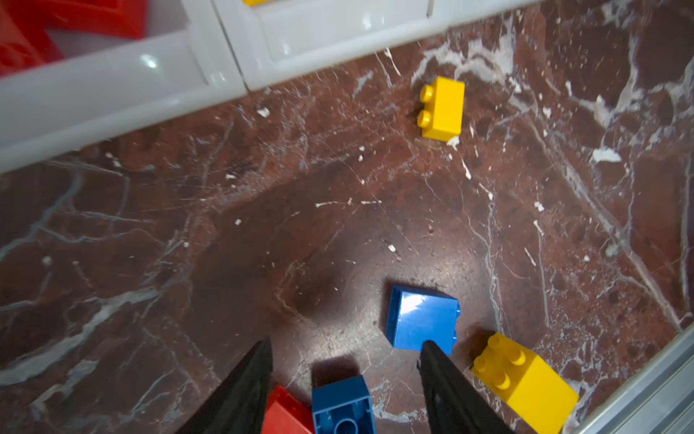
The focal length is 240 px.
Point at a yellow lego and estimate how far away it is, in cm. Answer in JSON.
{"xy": [509, 368], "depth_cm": 14.8}
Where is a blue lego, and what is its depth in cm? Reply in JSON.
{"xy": [423, 312], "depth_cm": 14.8}
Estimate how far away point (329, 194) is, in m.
0.156
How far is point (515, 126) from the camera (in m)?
0.180
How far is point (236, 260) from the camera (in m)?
0.146
